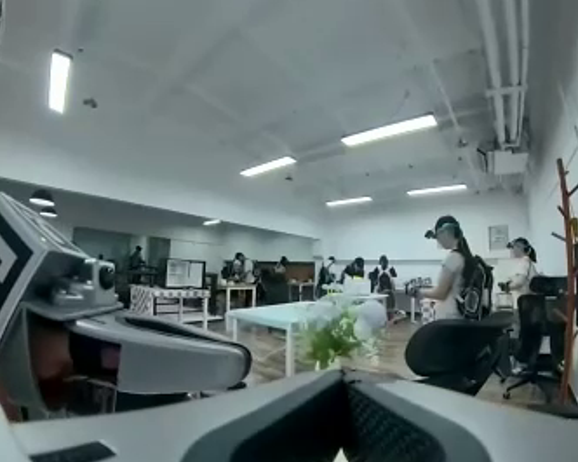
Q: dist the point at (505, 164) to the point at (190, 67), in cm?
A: Straight line: 472.9 cm.
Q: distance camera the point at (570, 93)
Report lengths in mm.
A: Approximately 1175 mm.
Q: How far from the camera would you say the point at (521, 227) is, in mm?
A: Maybe 3871 mm.
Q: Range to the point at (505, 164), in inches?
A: 121.4 in from the camera.
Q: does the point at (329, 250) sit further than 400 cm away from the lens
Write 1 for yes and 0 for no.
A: 1
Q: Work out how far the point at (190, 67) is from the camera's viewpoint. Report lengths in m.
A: Looks like 3.186 m.
